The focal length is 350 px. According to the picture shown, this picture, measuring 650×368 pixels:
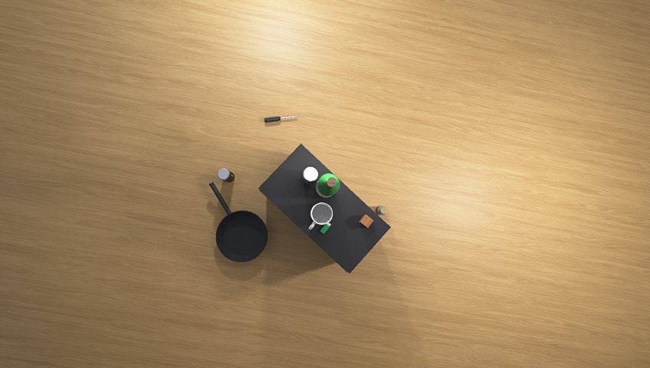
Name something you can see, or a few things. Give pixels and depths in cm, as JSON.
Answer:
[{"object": "bottle", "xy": [329, 183], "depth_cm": 107.7}, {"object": "pan", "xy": [240, 233], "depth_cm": 166.3}, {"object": "can", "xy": [310, 175], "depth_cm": 124.3}]

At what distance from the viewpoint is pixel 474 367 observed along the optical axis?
1.693 m

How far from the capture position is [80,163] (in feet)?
5.388

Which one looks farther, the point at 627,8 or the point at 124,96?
the point at 627,8

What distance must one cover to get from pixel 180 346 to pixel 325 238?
89.5 centimetres

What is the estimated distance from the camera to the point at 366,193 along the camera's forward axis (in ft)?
5.655

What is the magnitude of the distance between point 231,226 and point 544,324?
1.618 m

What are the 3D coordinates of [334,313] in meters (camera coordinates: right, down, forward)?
(0.046, 0.622, 1.668)

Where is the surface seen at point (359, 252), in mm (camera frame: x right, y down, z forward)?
(137, 269, 1367)

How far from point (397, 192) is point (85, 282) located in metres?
1.527

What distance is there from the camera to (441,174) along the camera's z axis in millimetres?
1757

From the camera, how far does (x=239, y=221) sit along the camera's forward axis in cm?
166.7

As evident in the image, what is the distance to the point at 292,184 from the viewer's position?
4.495ft

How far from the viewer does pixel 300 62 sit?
69.01 inches

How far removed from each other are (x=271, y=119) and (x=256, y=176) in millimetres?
286

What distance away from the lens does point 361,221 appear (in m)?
1.340

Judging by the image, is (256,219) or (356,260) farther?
(256,219)

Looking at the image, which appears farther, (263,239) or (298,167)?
(263,239)
